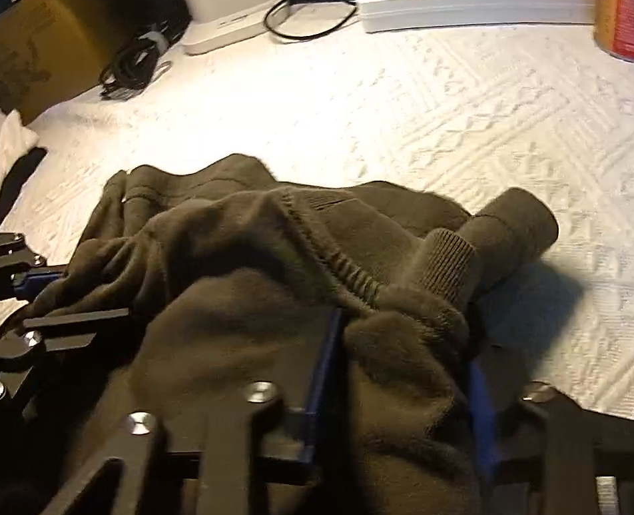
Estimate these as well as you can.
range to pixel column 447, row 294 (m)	0.097
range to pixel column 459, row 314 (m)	0.095
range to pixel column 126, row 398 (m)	0.134
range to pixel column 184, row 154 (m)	0.226
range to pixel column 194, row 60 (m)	0.312
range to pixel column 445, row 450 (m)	0.087
